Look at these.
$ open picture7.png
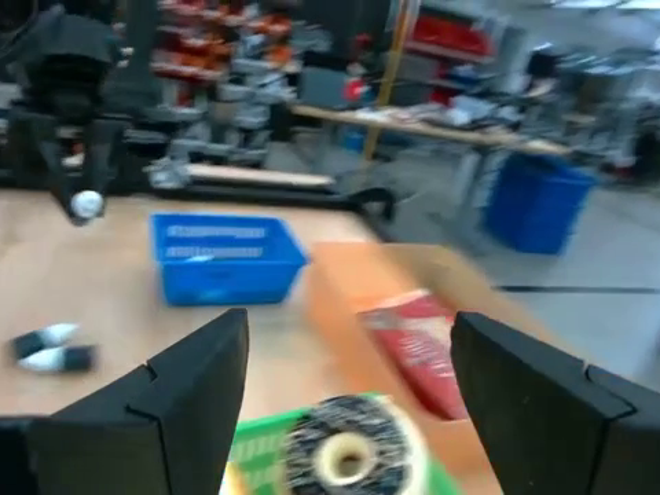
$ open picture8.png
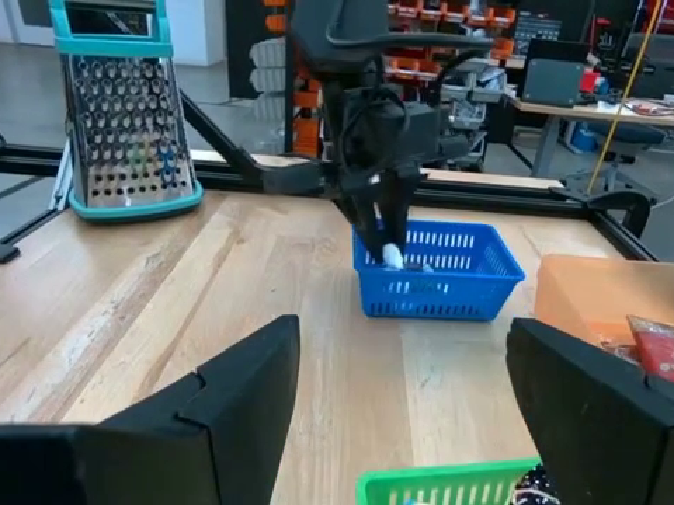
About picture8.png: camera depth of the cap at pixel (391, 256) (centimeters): 40.1
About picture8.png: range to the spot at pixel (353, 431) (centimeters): 30.7
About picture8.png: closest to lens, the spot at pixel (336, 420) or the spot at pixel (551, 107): spot at pixel (336, 420)
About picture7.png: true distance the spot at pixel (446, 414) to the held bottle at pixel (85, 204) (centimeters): 31.8
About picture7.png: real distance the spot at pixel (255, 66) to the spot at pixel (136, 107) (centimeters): 187.3
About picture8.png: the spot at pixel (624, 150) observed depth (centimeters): 325.6
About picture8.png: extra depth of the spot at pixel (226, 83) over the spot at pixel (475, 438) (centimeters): 429.9
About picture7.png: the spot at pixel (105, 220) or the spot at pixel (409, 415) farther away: spot at pixel (105, 220)
